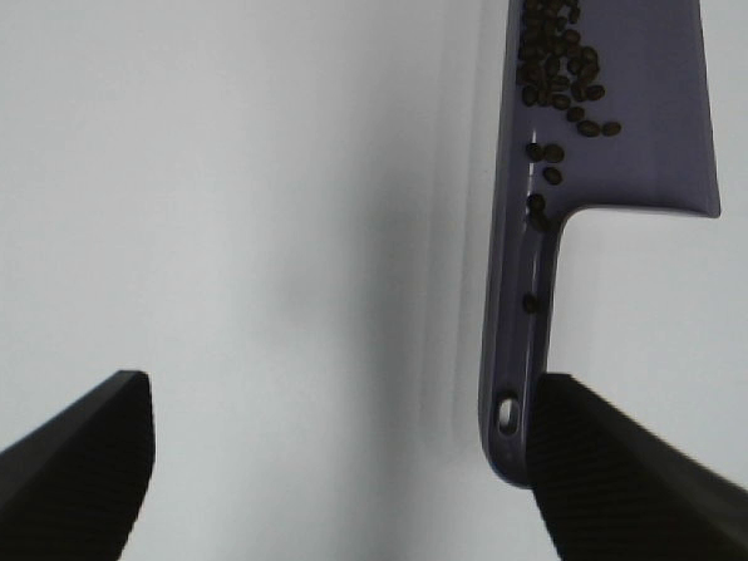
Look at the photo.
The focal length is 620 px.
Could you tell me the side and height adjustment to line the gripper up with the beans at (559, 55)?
11.6 cm right, 5.3 cm up
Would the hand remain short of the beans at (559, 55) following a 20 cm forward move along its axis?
yep
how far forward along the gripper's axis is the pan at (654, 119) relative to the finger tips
22.9 cm
